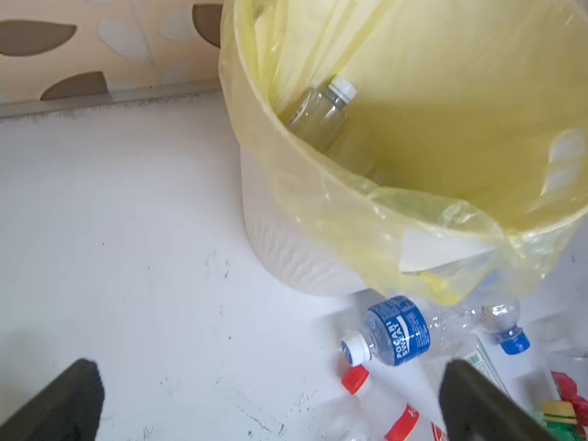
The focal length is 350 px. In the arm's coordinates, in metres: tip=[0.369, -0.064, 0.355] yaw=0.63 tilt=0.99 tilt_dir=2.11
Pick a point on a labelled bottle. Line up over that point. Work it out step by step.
Labelled bottle: at (316, 122)
Going straight down, the gripper lands at: (231, 389)
Offset right in the picture ~ 0.083 m
Offset up in the picture ~ 0.258 m
Picture right, in the arm's axes = (cos(yaw), sin(yaw)) = (cos(0.63), sin(0.63)) = (0.808, 0.589)
Picture up, in the arm's axes = (-sin(yaw), cos(yaw)) = (-0.589, 0.808)
Move = offset right * picture right + offset up * picture up = 0.083 * (0.808, 0.589) + 0.258 * (-0.589, 0.808) = (-0.085, 0.257) m
Goal = tip + move = (0.369, -0.064) + (-0.085, 0.257) = (0.284, 0.193) m
Length of the move = sqrt((-0.085)**2 + 0.257**2) = 0.271 m
Already lined up (within 0.02 m)? 0.271 >= 0.02, so no
